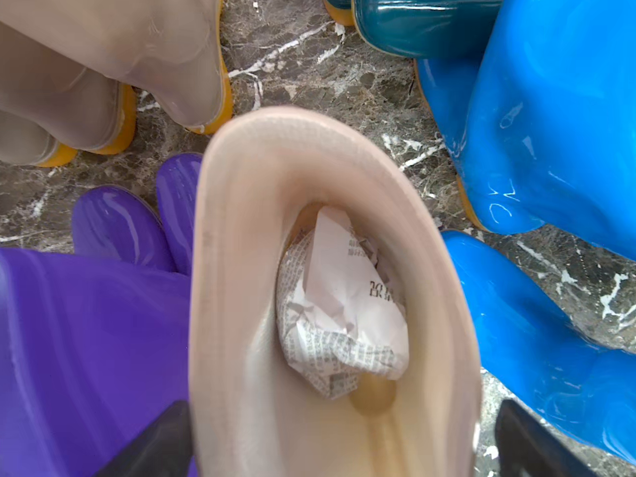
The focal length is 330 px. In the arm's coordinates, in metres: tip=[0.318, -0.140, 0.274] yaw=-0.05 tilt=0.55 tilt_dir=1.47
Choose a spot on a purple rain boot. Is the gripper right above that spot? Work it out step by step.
Purple rain boot: at (116, 227)
Spot straight below the gripper: (335, 297)
Error right in the picture ≈ -0.213 m
Error up in the picture ≈ 0.069 m
Picture right, in the arm's axes = (cos(yaw), sin(yaw)) = (cos(-0.05), sin(-0.05)) = (0.999, -0.050)
Picture up, in the arm's axes = (-sin(yaw), cos(yaw)) = (0.050, 0.999)
Move = error right × picture right + error up × picture up = -0.213 × (0.999, -0.050) + 0.069 × (0.050, 0.999) = (-0.209, 0.080) m
Goal = tip + move = (0.318, -0.140) + (-0.209, 0.080) = (0.109, -0.060) m
Length of the move = √((-0.209)² + 0.080²) = 0.224 m
Lined up (within 0.02 m)? 0.224 ≥ 0.02, so no
